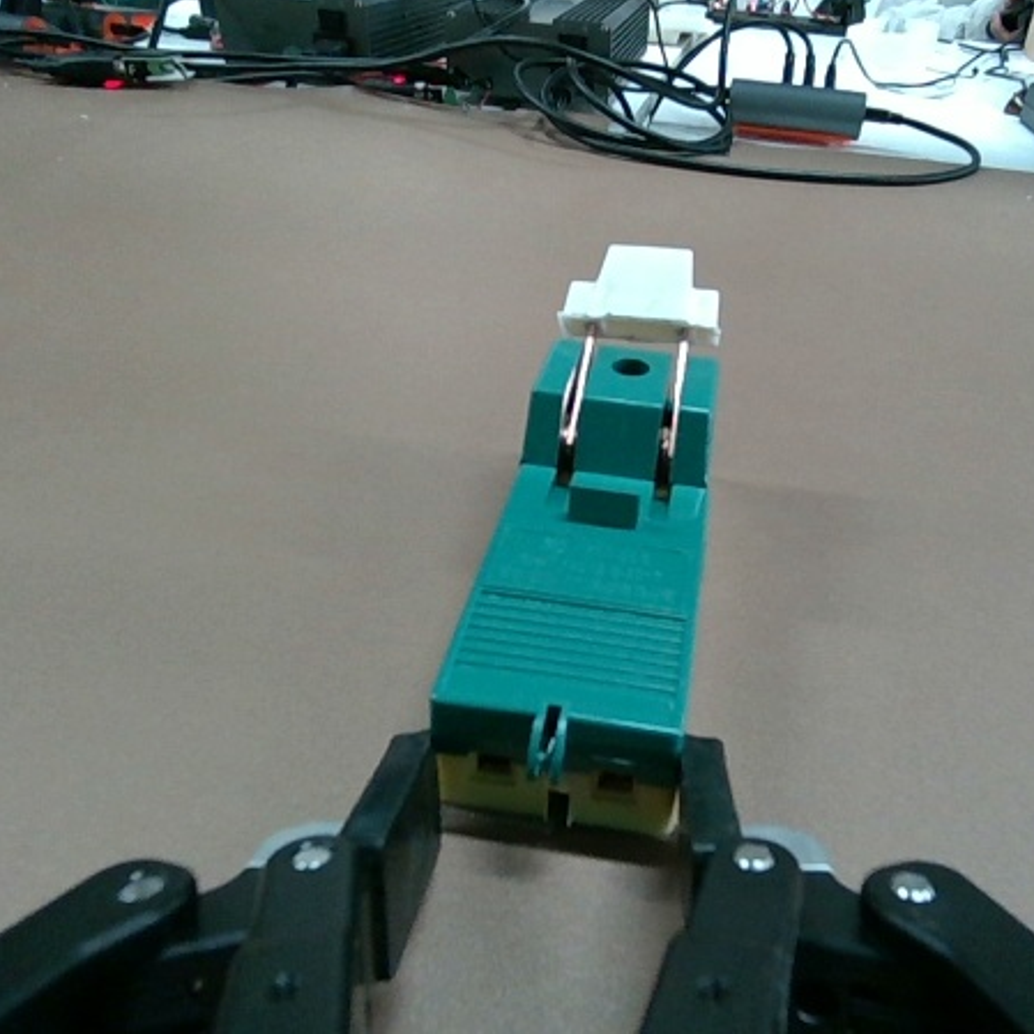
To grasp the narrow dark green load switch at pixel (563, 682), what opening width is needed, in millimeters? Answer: I'd say 41 mm.
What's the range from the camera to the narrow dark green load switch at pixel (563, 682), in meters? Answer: Close to 0.151 m.
